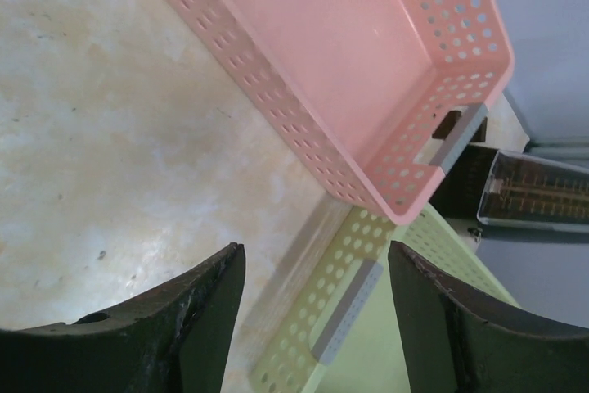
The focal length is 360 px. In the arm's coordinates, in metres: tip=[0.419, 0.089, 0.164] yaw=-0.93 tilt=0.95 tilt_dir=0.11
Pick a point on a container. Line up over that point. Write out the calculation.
Container: at (355, 71)
Spot straight below the gripper: (207, 211)
Offset right in the picture ≈ 0.137 m
Offset up in the picture ≈ 0.122 m
Picture right, in the arm's axes = (cos(yaw), sin(yaw)) = (cos(-0.93), sin(-0.93)) = (0.598, -0.802)
Picture up, in the arm's axes = (-sin(yaw), cos(yaw)) = (0.802, 0.598)
Move = offset right · picture right + offset up · picture up = 0.137 · (0.598, -0.802) + 0.122 · (0.802, 0.598) = (0.180, -0.037) m
New position = tip + move = (0.419, 0.089) + (0.180, -0.037) = (0.599, 0.052) m
Length of the move = √(0.180² + (-0.037)²) = 0.184 m
Already lined up (within 0.02 m)? 0.184 ≥ 0.02, so no
